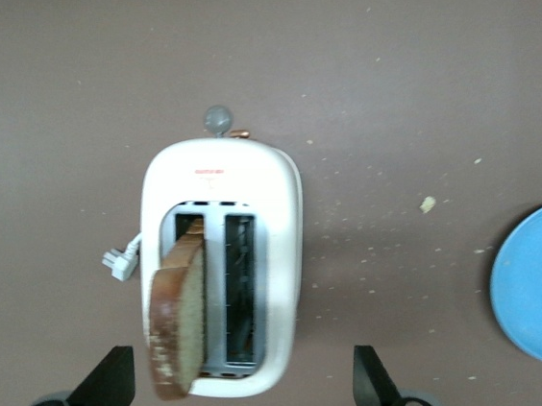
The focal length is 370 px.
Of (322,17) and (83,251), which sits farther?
(83,251)

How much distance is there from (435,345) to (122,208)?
0.429 m

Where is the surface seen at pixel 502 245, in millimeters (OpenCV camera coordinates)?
(274, 50, 439)

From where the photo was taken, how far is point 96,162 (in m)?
0.470

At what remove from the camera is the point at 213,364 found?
1.030 feet

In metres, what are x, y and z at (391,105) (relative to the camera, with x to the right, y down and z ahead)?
(0.140, -0.114, 0.437)

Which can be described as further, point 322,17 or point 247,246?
point 322,17

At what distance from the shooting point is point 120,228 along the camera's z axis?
0.474 meters

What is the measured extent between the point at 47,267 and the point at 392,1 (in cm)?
54.1

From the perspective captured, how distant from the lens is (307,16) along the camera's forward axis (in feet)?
1.429

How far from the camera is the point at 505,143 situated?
430 mm

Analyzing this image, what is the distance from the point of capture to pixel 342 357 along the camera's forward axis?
0.467 meters

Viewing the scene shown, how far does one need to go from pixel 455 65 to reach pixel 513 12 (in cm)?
8.1

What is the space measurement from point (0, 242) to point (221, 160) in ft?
1.271

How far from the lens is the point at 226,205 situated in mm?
301

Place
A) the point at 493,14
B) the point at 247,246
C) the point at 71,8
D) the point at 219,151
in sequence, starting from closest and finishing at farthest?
1. the point at 219,151
2. the point at 247,246
3. the point at 493,14
4. the point at 71,8

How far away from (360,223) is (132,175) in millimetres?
290

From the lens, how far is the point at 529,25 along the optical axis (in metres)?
0.418

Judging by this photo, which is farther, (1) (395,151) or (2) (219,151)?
(1) (395,151)

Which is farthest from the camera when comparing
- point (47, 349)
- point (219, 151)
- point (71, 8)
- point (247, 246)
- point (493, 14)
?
point (47, 349)

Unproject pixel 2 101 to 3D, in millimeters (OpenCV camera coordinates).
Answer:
(-343, -130, 472)

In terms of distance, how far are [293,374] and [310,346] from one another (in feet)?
0.151

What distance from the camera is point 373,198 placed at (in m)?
0.447
